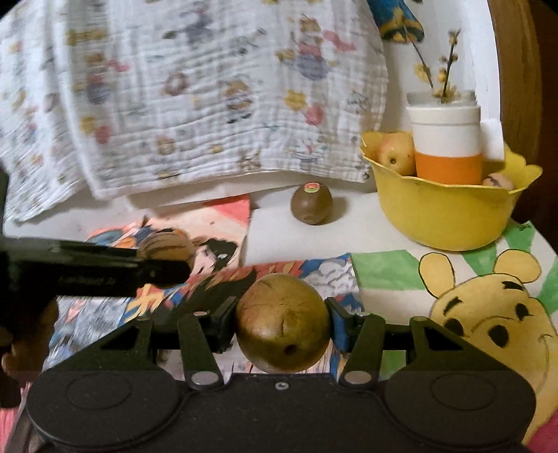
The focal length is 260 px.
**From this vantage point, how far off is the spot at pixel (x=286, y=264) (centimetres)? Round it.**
Estimated at 28cm.

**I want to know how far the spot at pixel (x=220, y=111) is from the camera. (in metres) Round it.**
About 0.31m from the camera.

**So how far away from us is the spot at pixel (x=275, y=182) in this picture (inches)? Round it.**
About 15in from the camera.

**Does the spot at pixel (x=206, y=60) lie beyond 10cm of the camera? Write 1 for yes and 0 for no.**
1

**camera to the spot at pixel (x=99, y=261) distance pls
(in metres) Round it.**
Looks like 0.12m.

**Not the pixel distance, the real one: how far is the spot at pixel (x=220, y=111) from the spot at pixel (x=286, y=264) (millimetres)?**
My estimate is 216mm.

